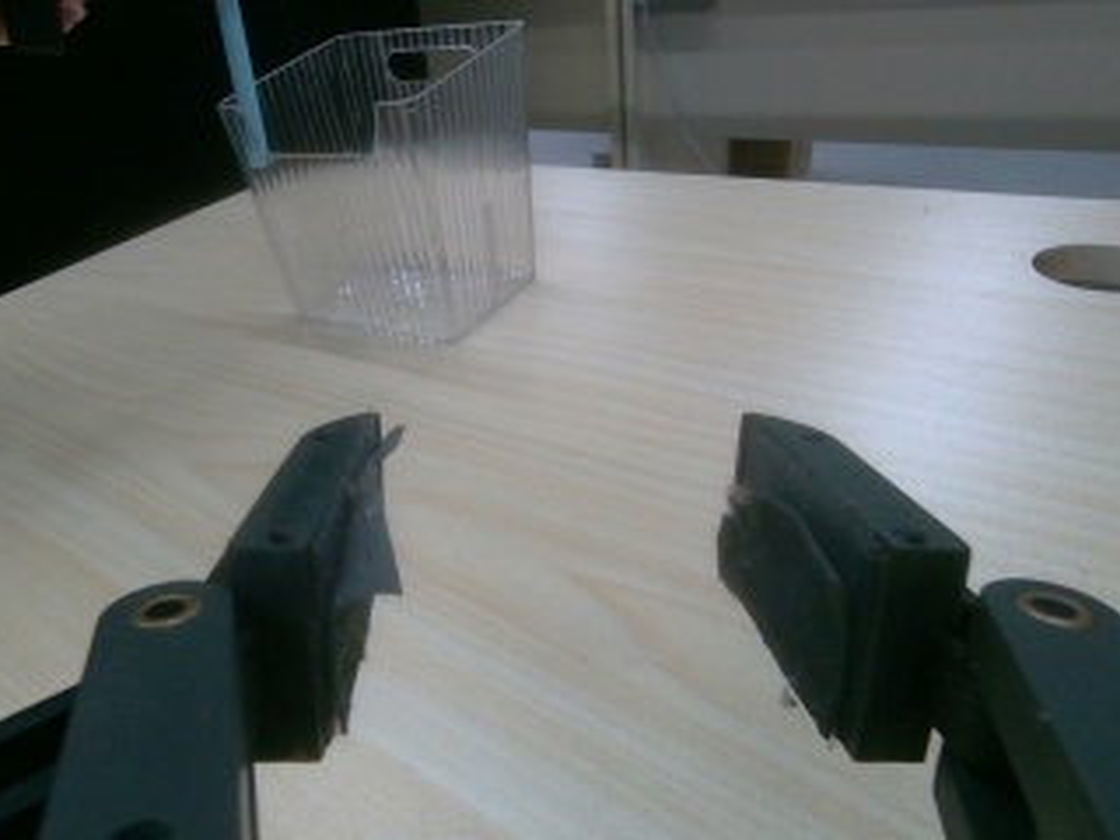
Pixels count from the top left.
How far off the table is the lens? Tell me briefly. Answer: The camera is at 16.0 centimeters.
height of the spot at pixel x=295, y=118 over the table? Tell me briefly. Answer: It's 9.0 centimeters up.
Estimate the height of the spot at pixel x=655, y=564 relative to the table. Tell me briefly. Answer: Its height is 0.0 centimeters.
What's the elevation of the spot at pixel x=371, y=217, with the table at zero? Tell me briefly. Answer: It's 5.9 centimeters up.
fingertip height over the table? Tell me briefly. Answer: The tips are 9.1 centimeters up.
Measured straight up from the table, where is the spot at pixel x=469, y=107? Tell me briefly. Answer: It's 9.5 centimeters up.
